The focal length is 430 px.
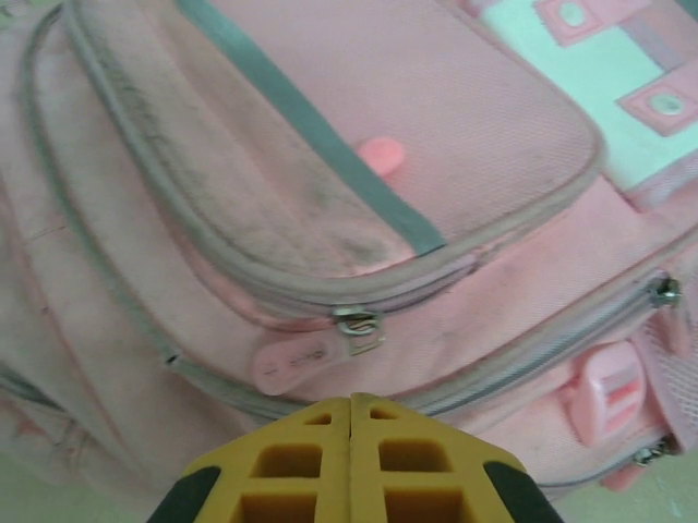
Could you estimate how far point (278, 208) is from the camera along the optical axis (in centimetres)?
12.9

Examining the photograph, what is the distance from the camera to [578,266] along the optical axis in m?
0.15

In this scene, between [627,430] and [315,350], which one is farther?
[627,430]

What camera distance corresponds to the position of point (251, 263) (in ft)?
0.39

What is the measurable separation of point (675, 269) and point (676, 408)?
5.7 centimetres

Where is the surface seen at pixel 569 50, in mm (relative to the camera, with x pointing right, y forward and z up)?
(100, 186, 92)

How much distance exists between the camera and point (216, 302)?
0.422 ft

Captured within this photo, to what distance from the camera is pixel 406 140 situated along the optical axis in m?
0.15

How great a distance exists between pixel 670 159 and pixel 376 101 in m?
0.12

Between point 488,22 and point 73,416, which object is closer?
point 73,416

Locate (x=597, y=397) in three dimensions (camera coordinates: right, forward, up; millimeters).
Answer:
(88, 147, -48)

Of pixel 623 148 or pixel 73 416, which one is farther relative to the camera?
pixel 623 148

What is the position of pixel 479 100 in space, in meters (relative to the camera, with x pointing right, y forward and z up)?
(0.050, 0.158, 0.059)

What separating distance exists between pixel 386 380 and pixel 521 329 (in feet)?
0.16

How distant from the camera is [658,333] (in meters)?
0.16

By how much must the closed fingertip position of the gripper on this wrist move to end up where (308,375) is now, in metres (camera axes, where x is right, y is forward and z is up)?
(-0.011, 0.024, 0.002)

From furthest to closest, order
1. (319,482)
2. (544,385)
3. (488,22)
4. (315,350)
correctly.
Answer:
(488,22) → (544,385) → (315,350) → (319,482)

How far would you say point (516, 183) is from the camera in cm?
14.0

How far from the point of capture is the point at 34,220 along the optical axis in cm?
15.2

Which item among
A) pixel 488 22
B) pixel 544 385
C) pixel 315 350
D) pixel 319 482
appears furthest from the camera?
pixel 488 22

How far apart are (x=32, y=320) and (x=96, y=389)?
3.5 cm

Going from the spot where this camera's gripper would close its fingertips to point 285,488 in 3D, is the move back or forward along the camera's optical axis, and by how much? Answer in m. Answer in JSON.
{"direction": "back", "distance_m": 0.034}

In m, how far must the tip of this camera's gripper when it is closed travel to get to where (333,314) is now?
0.03

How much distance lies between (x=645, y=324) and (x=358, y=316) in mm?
119

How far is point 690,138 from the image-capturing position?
168 mm

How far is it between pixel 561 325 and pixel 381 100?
0.10m

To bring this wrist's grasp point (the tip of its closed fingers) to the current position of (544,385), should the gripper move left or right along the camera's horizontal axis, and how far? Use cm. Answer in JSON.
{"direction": "right", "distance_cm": 6.8}
